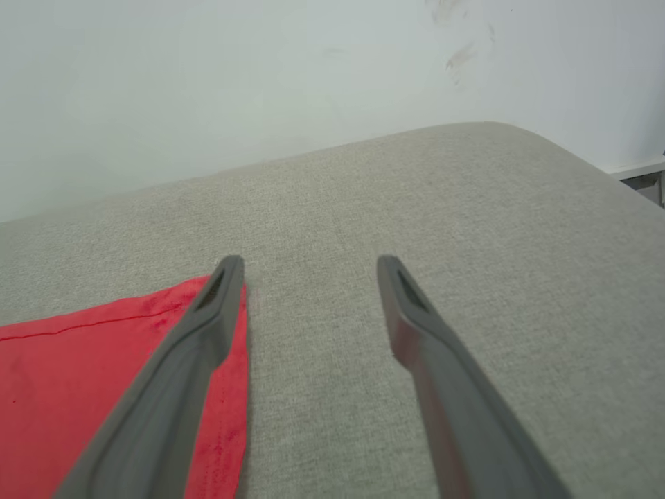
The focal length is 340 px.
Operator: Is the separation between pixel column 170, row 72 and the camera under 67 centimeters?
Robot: Yes.
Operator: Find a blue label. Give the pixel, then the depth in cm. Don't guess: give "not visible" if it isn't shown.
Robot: not visible
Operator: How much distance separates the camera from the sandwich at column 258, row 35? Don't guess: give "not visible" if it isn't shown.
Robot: not visible
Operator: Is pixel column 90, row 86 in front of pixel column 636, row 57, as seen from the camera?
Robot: Yes.
